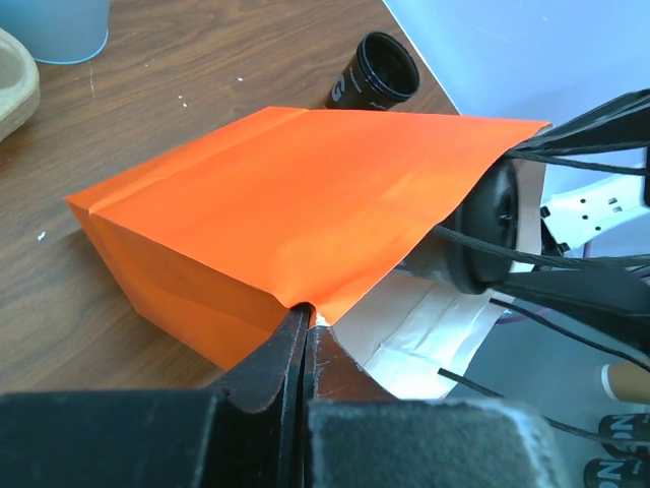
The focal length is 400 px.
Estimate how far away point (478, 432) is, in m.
0.032
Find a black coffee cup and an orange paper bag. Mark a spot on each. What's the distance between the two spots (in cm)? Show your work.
Black coffee cup: pixel (378, 55), depth ≈ 50.0 cm
Orange paper bag: pixel (289, 207), depth ≈ 19.0 cm
Offset across the image ≈ 23.8 cm
Depth offset = 50.0 - 19.0 = 31.0 cm
Straight-line distance = √(offset across the image² + depth offset²) = √(23.8² + 31.0²) = 39.1 cm
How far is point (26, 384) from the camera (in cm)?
29.0
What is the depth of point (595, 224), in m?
0.433
